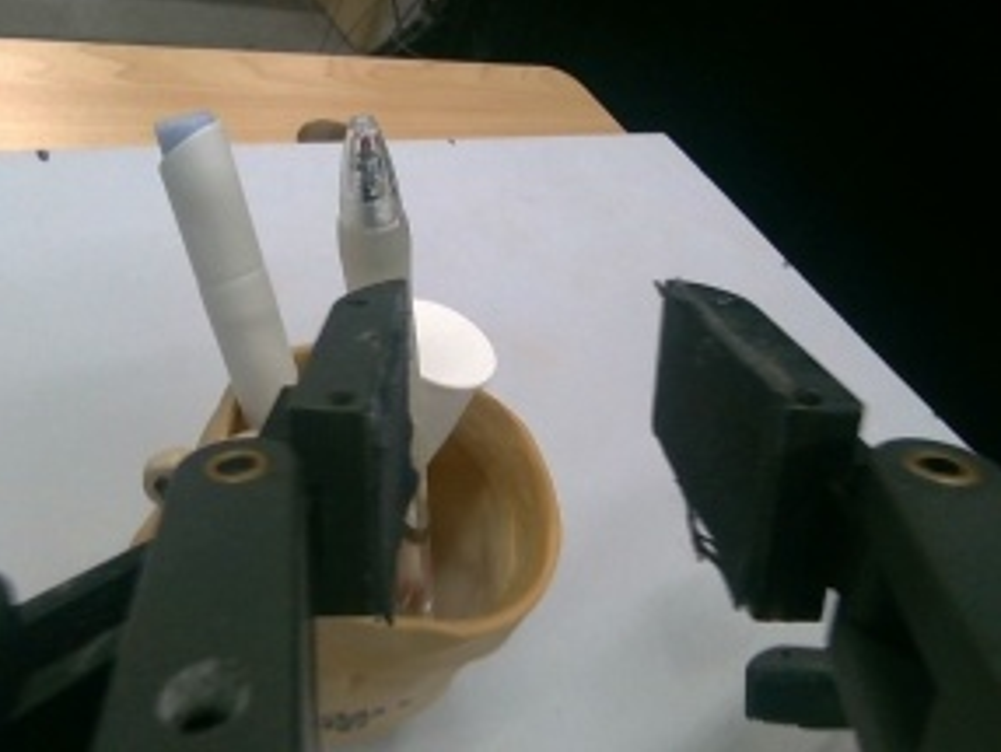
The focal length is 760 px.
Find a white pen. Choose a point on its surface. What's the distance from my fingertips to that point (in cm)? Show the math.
Where the fingertips would meet: pixel (523, 382), depth: about 11.4 cm
White pen: pixel (197, 166), depth: about 13.0 cm
Ahead = object depth - fingertip depth = 13.0 - 11.4 = 1.6 cm
Right of the fingertips: about -5.4 cm
Down from the fingertips: about -3.6 cm
Straight-line distance = sqrt(ahead^2 + right^2 + down^2) = sqrt(1.6^2 + (-5.4)^2 + (-3.6)^2) = 6.7 cm
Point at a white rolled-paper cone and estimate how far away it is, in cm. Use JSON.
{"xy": [456, 351], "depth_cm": 15.9}
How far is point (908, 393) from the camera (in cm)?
43.3
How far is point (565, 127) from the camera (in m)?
0.515
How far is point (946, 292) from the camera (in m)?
0.727
